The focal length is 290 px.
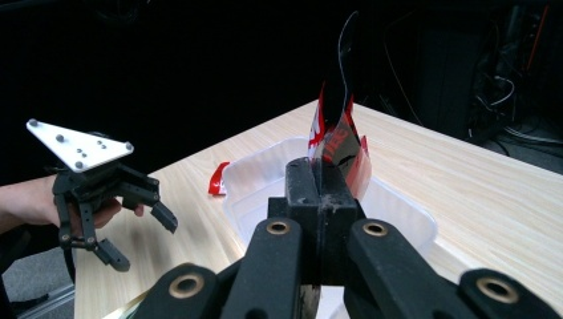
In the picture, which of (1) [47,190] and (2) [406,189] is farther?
(2) [406,189]

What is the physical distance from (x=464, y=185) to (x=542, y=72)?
155.9 cm

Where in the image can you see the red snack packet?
(339, 142)

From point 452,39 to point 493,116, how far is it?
0.53 m

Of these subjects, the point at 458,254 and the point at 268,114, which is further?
the point at 268,114

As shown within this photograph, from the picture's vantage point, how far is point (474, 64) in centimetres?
116.9

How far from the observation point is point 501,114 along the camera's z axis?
1.47 meters

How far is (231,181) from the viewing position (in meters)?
0.38

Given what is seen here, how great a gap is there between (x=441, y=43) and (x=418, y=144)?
97.1 cm

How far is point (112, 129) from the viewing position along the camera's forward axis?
3.384 ft

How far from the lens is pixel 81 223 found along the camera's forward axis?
0.31 m

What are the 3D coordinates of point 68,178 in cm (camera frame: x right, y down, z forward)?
(-23.5, 2.1, 31.6)

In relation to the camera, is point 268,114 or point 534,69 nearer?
point 268,114

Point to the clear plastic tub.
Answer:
(262, 165)

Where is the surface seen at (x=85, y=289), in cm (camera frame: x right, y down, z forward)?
(-25.1, 16.7, 36.8)

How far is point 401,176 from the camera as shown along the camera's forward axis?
43.8 centimetres

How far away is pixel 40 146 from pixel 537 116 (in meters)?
2.26

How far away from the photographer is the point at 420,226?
0.26 metres

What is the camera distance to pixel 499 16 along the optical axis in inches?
49.49
